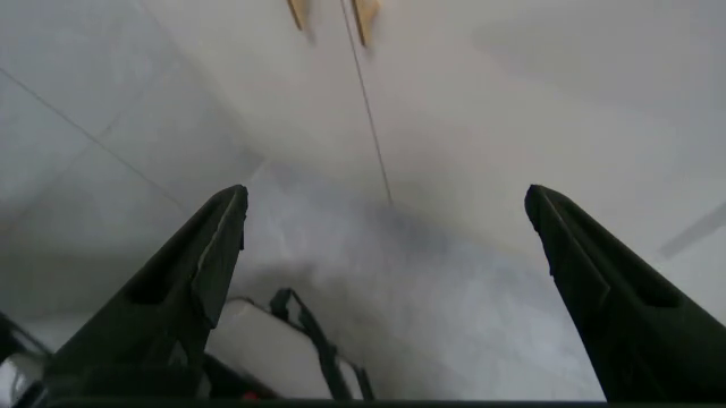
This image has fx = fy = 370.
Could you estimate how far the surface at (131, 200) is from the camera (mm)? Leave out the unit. 739
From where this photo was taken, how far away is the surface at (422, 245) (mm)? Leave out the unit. 857
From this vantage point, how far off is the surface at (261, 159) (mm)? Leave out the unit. 1004
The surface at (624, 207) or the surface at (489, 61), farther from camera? surface at (624, 207)
